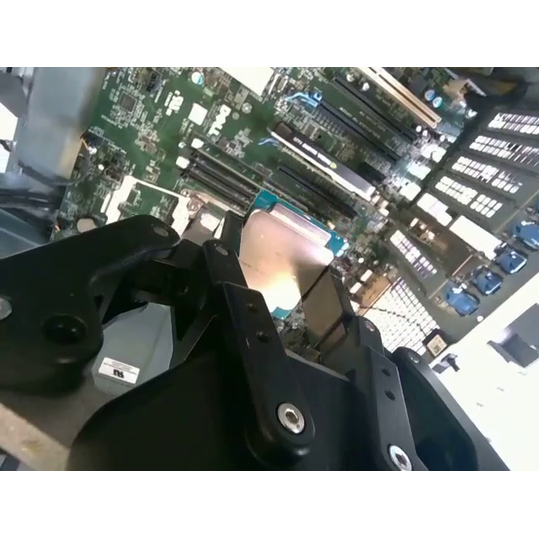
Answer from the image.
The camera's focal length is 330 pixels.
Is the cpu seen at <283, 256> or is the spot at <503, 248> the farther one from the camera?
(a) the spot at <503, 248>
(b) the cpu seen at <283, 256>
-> (a)
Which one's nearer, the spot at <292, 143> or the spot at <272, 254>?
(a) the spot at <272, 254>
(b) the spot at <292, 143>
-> (a)
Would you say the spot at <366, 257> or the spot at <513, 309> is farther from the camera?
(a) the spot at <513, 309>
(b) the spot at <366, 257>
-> (b)
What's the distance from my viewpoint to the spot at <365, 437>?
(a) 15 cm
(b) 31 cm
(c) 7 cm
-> (c)
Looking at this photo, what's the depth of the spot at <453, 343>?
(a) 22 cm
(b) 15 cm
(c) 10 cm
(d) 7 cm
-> (a)
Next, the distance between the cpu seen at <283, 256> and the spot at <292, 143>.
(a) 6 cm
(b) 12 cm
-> (b)
